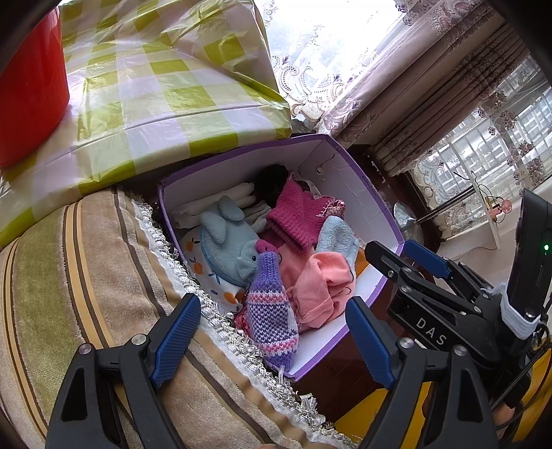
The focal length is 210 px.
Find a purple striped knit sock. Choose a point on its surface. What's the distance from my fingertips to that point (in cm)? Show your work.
Where the fingertips would meet: at (271, 293), depth ~ 13.1 cm
Purple striped knit sock: at (273, 318), depth ~ 20.1 cm
Ahead = object depth - fingertip depth = 20.1 - 13.1 = 7.0 cm
Right of the fingertips ~ 0.1 cm
Down from the fingertips ~ 4.4 cm
Distance = sqrt(ahead**2 + right**2 + down**2) = sqrt(7.0**2 + 0.1**2 + 4.4**2) = 8.3 cm
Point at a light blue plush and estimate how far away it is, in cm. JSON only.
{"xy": [228, 242], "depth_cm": 24.9}
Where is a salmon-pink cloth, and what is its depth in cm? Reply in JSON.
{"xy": [324, 283], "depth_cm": 25.0}
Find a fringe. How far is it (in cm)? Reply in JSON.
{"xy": [234, 341], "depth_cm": 11.0}
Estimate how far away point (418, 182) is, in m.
1.539
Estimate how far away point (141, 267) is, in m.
0.103
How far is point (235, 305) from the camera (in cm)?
24.2
